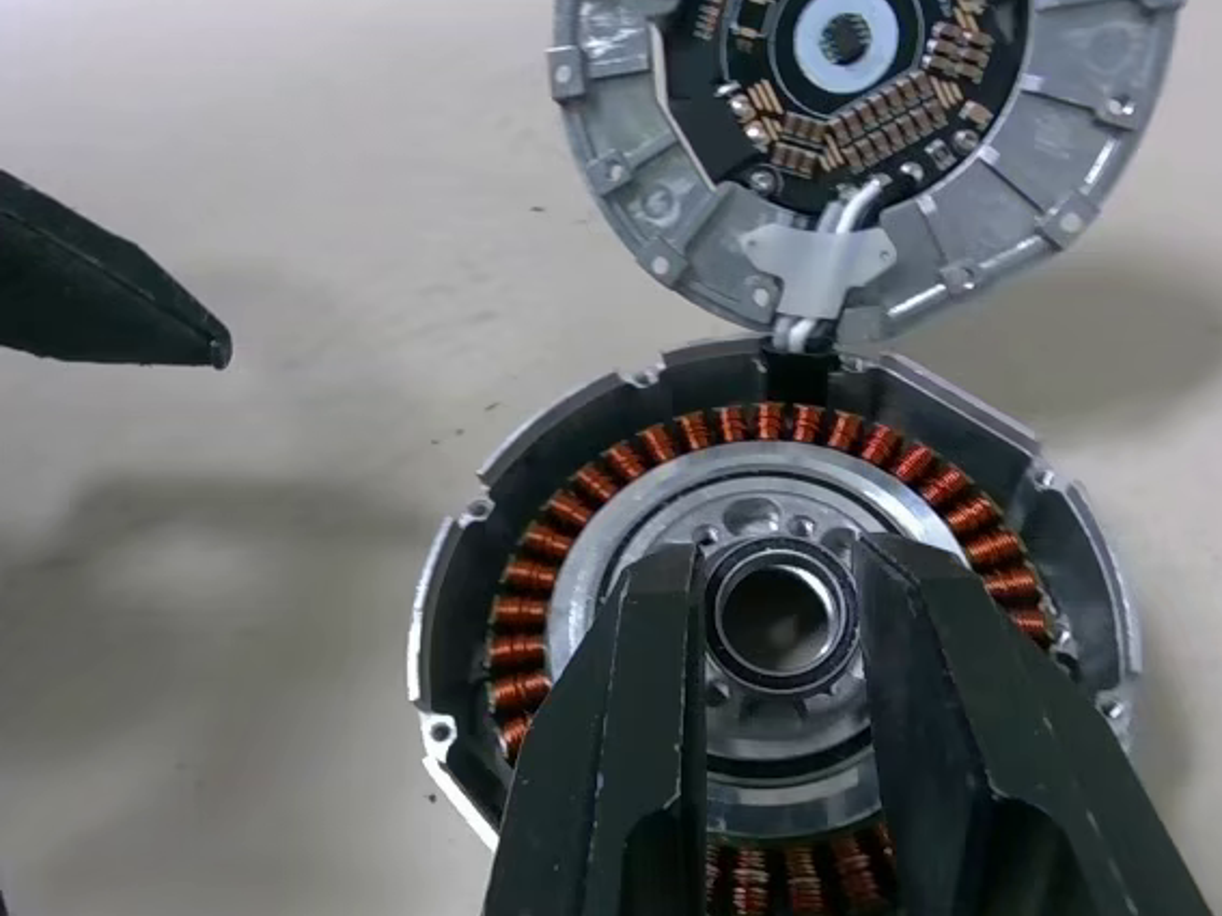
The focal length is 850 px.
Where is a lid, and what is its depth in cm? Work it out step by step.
Position in the image: (830, 147)
Opposite edges: (576, 154), (1130, 154)
Size in pixels = 1130 − 576 = 554 px
Actual size ≈ 8.0 cm
Depth = focal length × actual size ÷ size in pixels = 850 × 8.0 ÷ 554 = 12.3 cm
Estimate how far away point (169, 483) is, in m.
0.175
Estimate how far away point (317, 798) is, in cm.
13.2
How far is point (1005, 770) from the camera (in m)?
0.062
